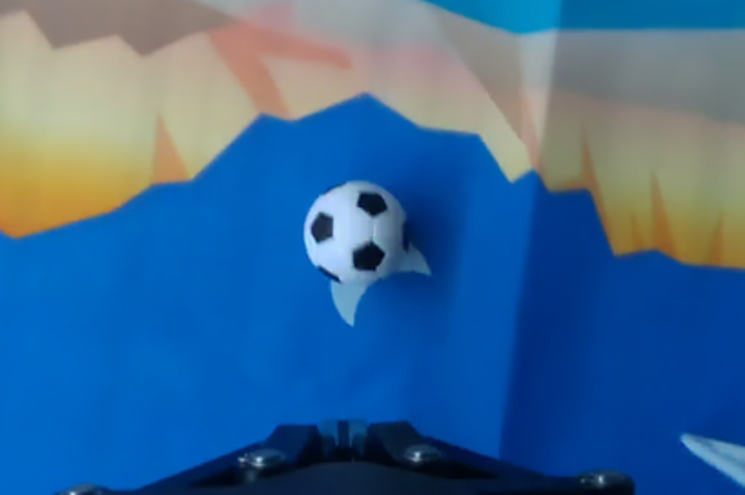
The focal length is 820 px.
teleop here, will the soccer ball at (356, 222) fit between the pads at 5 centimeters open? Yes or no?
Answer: yes
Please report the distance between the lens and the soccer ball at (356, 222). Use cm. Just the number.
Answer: 26.1
